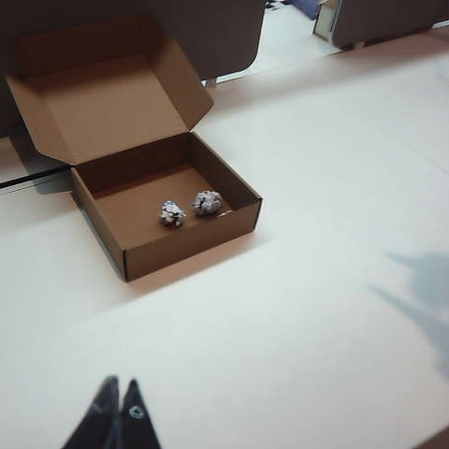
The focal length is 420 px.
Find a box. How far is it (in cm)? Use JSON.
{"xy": [111, 97], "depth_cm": 68.8}
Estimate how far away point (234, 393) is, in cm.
44.5
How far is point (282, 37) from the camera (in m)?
1.067
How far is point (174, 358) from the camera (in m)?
0.472
